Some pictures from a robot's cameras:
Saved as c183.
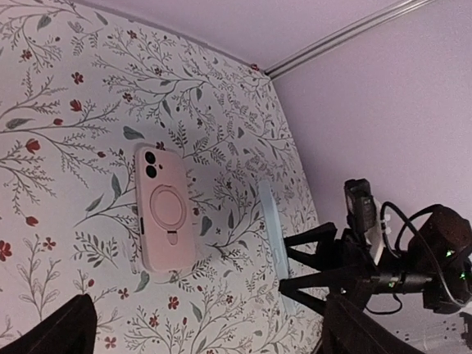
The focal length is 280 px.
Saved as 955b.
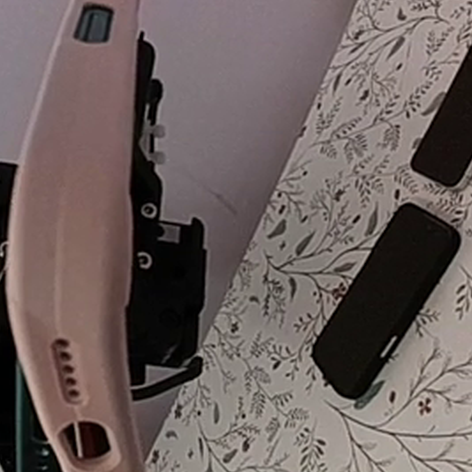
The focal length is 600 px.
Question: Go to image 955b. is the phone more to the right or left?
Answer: right

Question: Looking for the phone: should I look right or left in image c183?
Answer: left

